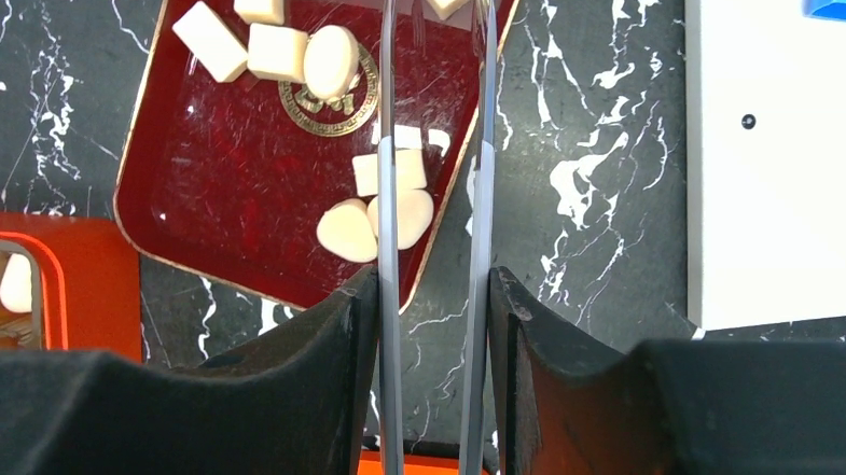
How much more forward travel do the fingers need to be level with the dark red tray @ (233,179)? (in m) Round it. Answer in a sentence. I'd say 0.11 m.
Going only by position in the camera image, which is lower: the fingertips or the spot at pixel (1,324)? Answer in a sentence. In the camera image, the spot at pixel (1,324) appears lower than the fingertips.
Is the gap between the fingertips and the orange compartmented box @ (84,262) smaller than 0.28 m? Yes
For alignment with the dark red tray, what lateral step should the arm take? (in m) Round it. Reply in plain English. 0.12 m to the left to line up with the dark red tray.
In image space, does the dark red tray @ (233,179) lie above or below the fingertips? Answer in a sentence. The dark red tray @ (233,179) appears above the fingertips in the image.
